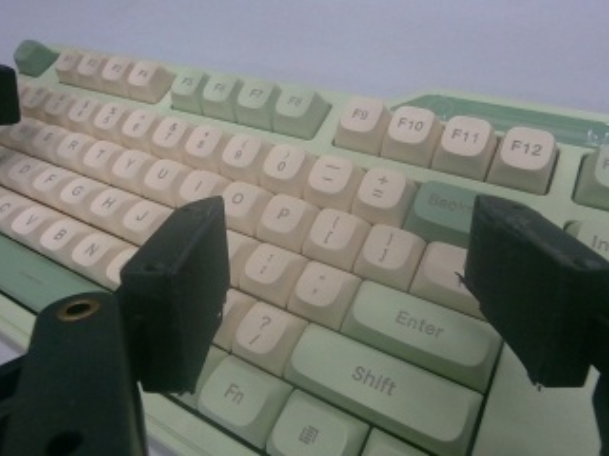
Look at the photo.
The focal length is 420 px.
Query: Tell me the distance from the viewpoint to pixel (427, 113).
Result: About 13.9 cm from the camera.
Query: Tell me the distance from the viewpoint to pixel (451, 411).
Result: About 9.7 cm from the camera.
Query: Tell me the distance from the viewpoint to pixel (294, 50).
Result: About 25.2 cm from the camera.
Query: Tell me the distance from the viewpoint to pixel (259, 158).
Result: About 15.4 cm from the camera.
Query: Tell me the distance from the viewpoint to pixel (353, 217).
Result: About 13.2 cm from the camera.
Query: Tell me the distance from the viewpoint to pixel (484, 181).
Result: About 13.3 cm from the camera.
